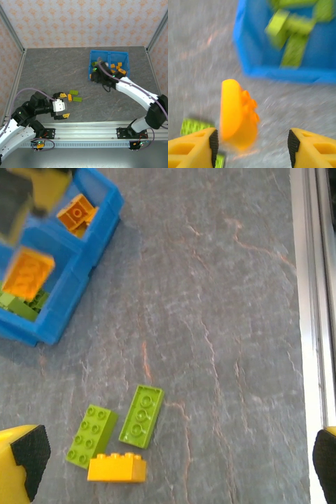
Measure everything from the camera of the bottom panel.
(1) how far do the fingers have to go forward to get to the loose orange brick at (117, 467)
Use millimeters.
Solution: approx. 110 mm
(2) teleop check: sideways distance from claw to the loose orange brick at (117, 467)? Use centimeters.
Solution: left by 6.1 cm
